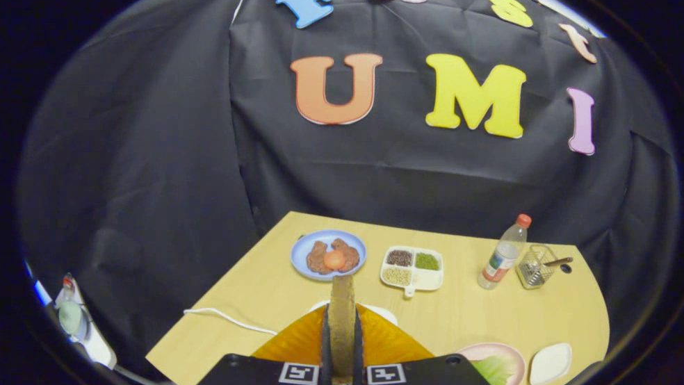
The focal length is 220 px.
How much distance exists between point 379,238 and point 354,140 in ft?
1.288

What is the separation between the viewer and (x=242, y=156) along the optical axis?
87.9 centimetres

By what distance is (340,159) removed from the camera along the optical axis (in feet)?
2.661

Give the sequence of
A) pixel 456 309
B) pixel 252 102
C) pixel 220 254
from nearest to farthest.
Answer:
pixel 456 309, pixel 252 102, pixel 220 254

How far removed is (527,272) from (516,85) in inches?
28.07

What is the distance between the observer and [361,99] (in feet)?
2.343

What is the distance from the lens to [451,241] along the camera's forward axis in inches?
25.55

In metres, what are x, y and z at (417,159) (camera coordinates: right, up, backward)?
(0.261, 0.135, -0.744)

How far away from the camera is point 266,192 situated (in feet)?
3.035

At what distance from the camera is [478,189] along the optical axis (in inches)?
27.95

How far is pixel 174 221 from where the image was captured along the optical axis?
2.186 ft

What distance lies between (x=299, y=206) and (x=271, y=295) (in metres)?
0.513

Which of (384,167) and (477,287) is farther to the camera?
(384,167)

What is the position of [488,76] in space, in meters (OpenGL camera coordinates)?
(0.494, 0.479, -0.542)

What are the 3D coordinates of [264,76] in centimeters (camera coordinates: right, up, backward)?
(-30.4, 52.5, -72.1)

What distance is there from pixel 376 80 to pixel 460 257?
711 millimetres

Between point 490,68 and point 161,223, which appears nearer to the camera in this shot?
point 490,68

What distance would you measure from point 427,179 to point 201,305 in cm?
82.9

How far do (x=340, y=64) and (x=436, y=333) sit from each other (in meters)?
0.943

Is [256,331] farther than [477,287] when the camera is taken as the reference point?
No

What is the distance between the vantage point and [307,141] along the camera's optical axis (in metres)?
0.812

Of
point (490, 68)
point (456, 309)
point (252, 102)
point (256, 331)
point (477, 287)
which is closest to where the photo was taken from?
point (256, 331)

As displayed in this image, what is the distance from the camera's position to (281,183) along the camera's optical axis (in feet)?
3.005
